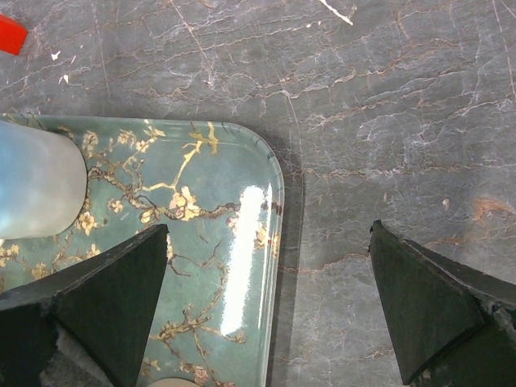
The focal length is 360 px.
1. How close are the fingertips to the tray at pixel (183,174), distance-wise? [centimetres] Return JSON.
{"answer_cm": 12}
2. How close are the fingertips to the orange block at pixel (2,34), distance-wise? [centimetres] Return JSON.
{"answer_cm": 32}
